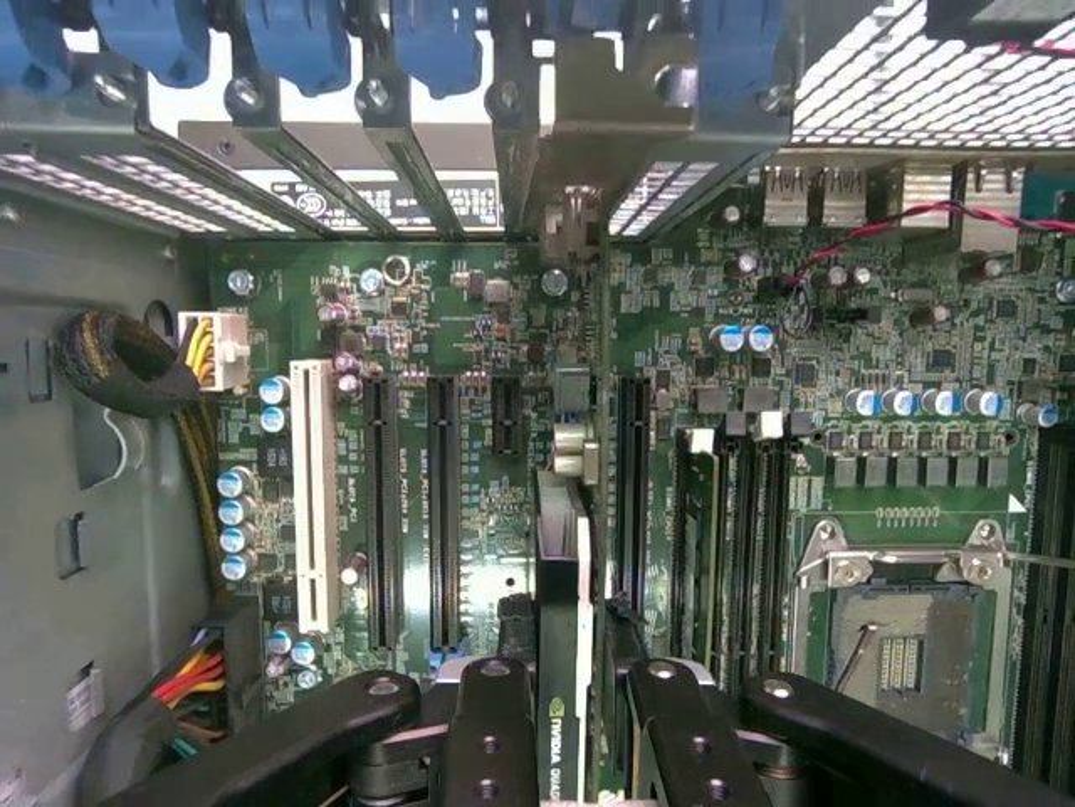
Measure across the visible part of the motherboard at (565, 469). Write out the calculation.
Actual size ≈ 27.3 cm
Opposite edges: (221, 450), (1033, 497)
Size in pixels = sqrt((1033 - 221)^2 + (497 - 450)^2) = 813 px
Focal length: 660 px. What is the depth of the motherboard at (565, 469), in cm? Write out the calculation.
Distance from the camera = focal length * actual size / size in pixels = 660 * 27.3 / 813 = 22.2 cm
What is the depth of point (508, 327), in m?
0.21
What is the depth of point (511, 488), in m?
0.22
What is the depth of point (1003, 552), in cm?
22.4
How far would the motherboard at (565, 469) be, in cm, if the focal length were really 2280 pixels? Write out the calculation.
Distance from the camera = focal length * actual size / size in pixels = 2280 * 27.3 / 813 = 76.6 cm
